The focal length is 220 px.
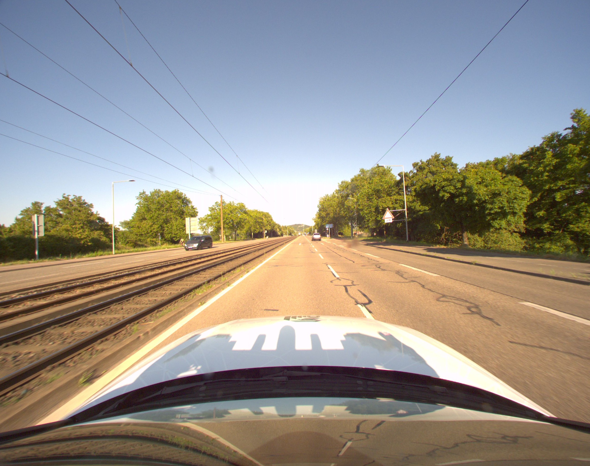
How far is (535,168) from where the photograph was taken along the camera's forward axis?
22.1 metres

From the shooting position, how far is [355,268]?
30.7 ft

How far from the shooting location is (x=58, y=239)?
887 inches

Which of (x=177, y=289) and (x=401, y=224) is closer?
(x=177, y=289)

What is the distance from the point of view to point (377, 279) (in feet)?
23.1

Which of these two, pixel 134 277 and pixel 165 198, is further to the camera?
pixel 165 198

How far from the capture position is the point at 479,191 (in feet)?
43.6

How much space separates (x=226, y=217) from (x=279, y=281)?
200 ft

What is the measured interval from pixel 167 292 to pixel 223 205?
6504cm

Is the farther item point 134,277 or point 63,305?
point 134,277

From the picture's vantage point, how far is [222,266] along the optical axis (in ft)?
39.4

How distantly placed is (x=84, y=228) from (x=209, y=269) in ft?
104

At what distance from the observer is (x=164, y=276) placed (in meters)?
8.88

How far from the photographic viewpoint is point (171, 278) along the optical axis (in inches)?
352

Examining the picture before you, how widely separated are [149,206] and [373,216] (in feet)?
182

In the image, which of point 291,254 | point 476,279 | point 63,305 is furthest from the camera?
point 291,254

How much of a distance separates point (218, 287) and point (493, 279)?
8.22 meters

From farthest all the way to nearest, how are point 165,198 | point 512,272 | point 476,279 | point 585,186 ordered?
point 165,198
point 585,186
point 512,272
point 476,279

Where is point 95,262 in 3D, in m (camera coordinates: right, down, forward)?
(-15.96, 2.39, 17.30)

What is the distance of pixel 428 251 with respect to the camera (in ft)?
50.0

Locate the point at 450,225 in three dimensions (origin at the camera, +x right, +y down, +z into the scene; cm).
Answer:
(1246, -49, 1823)

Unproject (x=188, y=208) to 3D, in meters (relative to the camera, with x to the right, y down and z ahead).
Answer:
(-31.13, -6.56, 62.23)

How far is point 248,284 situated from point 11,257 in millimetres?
24809
